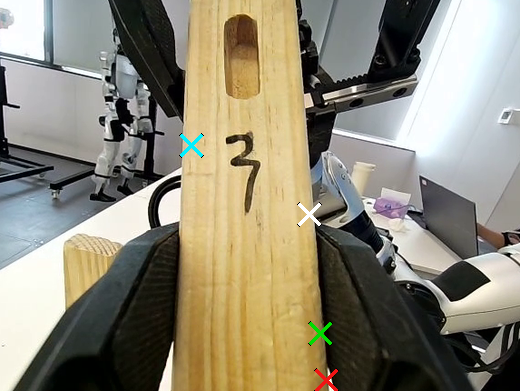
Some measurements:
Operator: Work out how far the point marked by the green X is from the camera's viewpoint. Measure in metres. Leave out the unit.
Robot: 0.074
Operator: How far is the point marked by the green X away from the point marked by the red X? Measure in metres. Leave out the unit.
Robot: 0.011
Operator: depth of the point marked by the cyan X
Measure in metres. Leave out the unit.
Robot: 0.093
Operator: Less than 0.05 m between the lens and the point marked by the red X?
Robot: no
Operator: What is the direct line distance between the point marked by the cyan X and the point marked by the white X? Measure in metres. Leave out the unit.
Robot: 0.045
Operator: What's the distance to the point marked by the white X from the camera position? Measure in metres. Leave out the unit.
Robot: 0.084
